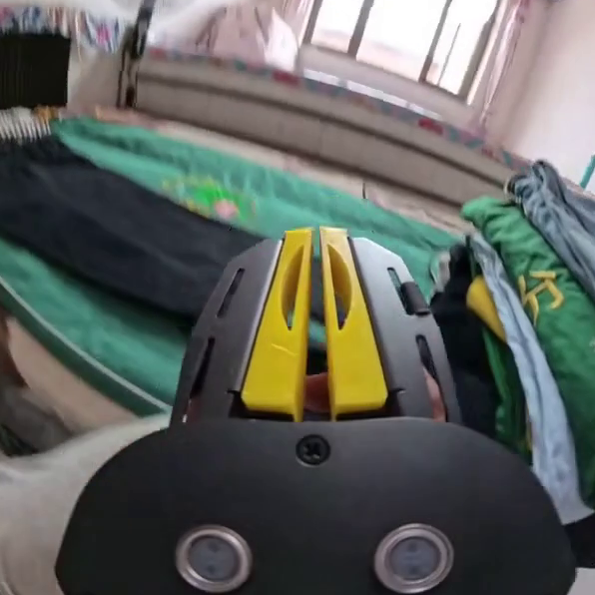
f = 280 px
Give me the depth of the point at [447, 107]. Tell me briefly.

In this image, the depth of the point at [447, 107] is roughly 3.21 m.

Give me the depth of the point at [490, 37]. Tell me briefly.

In this image, the depth of the point at [490, 37] is roughly 2.39 m.

Give me the depth of the point at [299, 175]. Tell me briefly.

In this image, the depth of the point at [299, 175] is roughly 1.13 m.

